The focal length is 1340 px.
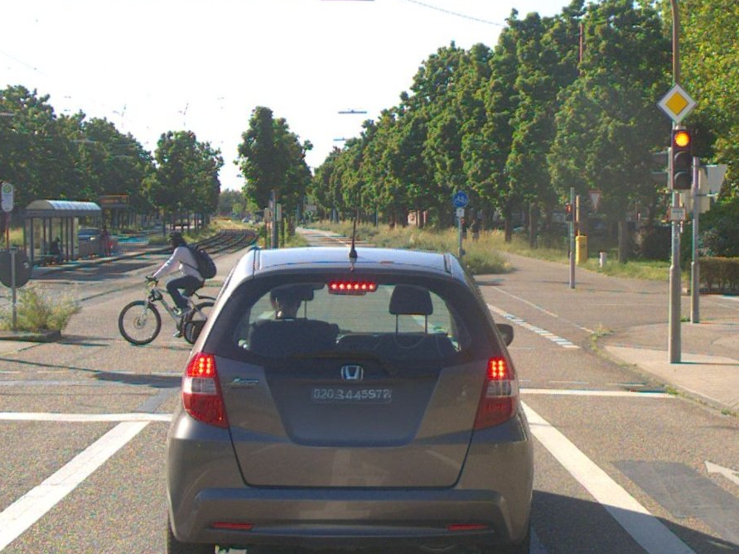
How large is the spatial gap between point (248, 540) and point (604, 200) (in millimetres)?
49427

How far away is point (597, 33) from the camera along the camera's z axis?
5416cm

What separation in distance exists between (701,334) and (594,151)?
29238mm

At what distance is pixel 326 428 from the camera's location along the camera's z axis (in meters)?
5.71

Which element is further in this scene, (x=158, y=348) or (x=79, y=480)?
(x=158, y=348)

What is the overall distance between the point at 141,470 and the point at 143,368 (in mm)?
7807

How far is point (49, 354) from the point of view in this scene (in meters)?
19.1

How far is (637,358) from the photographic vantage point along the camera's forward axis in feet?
64.5

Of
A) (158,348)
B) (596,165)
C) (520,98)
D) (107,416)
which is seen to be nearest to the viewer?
(107,416)

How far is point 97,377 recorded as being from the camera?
52.0 feet

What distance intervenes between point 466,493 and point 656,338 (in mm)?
18475

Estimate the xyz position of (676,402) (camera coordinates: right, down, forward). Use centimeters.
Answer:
(327, 127, 1421)

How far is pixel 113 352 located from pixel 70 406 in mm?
6305

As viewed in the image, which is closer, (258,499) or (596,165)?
(258,499)

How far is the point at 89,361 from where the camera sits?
1776cm

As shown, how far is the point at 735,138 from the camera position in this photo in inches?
2250

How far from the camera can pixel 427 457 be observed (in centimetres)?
569

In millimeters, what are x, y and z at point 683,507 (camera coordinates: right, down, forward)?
(1933, 1348, 8211)

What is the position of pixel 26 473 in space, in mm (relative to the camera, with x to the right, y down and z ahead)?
(-2326, 1270, 9140)

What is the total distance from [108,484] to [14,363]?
9.28 metres

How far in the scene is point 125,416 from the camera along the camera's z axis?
12237 mm

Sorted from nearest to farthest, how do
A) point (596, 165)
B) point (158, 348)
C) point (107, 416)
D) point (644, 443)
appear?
point (644, 443) < point (107, 416) < point (158, 348) < point (596, 165)

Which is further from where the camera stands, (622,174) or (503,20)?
(503,20)
